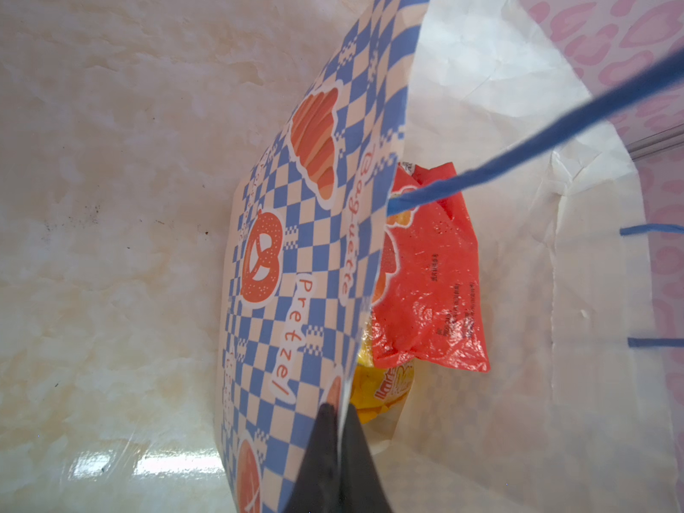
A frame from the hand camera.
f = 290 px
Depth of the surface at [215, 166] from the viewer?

0.319 metres

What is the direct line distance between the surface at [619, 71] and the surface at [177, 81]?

0.761 metres

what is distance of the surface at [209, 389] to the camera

0.284 metres

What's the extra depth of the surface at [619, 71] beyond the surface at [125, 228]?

0.280 metres

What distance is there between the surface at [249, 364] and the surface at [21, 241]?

0.254 metres

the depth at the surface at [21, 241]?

0.238 metres

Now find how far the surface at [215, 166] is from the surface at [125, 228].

0.107 metres

